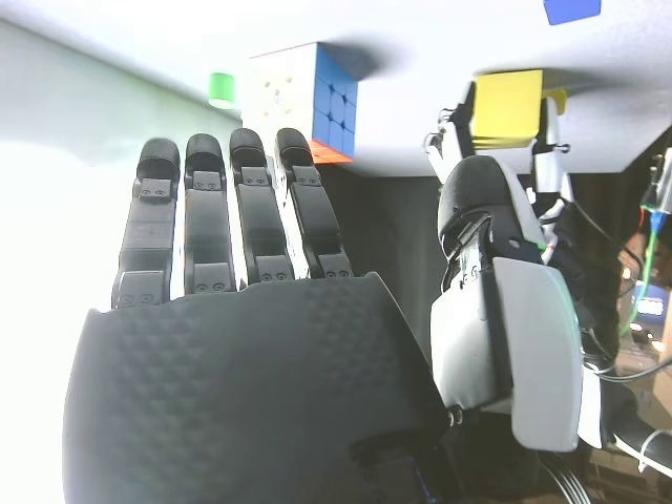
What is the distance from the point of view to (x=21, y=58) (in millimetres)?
329

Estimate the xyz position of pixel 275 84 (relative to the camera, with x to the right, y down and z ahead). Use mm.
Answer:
(-69, -206, 365)

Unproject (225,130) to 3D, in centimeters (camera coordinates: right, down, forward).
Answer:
(-19.5, -24.3, 57.5)

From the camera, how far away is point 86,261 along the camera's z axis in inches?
15.70

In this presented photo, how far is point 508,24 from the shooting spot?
0.961ft

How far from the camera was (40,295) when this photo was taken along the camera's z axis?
36.1 cm

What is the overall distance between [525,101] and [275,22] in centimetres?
28.2

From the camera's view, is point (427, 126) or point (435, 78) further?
point (427, 126)

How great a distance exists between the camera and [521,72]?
36.7 centimetres

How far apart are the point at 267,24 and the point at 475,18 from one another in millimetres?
195

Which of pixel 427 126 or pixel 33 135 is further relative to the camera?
pixel 427 126

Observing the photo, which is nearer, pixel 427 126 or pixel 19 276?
pixel 19 276

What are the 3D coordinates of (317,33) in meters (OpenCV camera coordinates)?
(-0.020, -0.237, 0.325)

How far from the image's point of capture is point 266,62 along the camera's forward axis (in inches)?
14.59

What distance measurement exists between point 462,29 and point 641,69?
0.224 metres

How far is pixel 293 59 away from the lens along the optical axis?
0.353 m

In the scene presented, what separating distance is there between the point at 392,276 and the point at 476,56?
0.705m

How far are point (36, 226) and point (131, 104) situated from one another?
199 millimetres

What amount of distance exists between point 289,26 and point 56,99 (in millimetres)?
279

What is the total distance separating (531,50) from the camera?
1.087 feet

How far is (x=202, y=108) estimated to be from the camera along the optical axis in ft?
1.737
